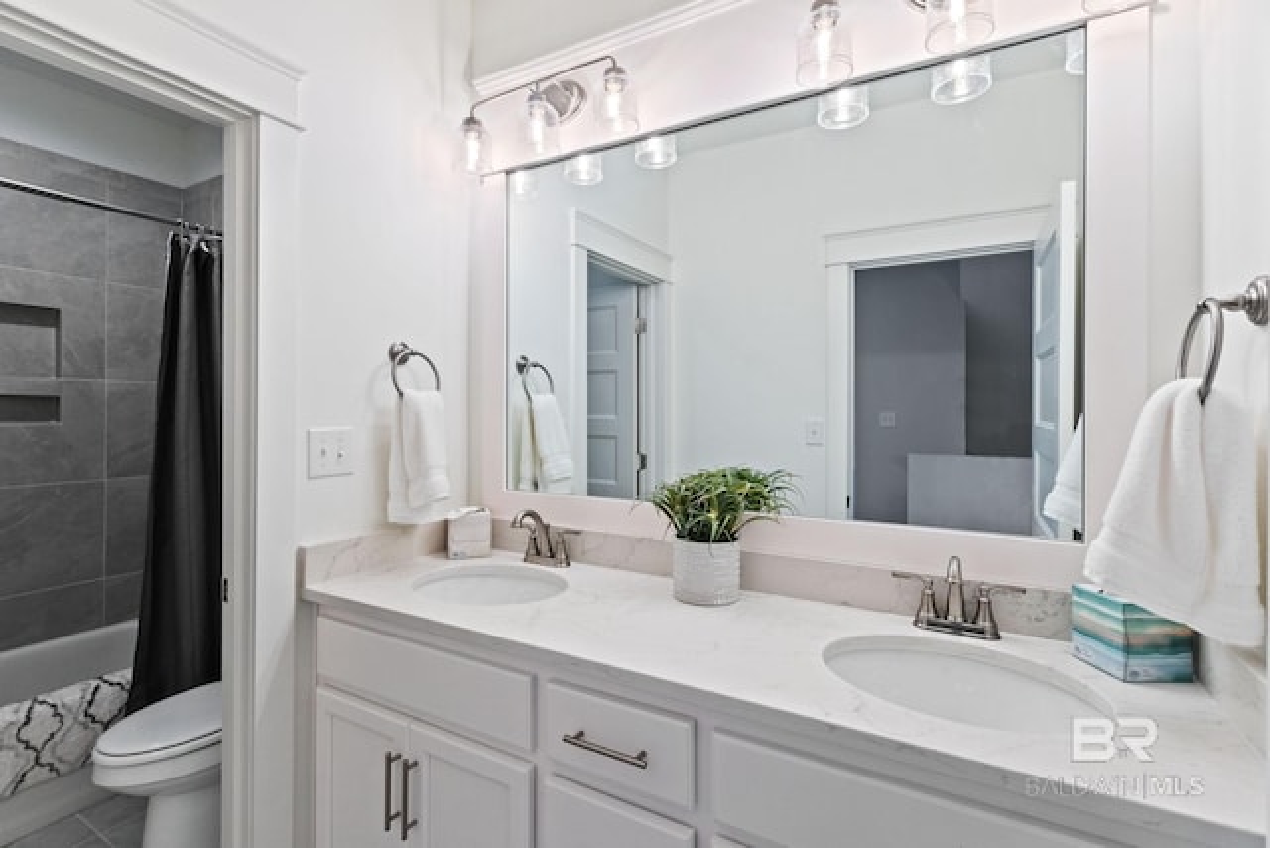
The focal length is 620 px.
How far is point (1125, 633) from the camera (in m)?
0.95
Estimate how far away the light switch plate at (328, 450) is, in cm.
151.0
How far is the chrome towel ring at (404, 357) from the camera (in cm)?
167.2
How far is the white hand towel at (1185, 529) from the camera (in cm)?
80.8
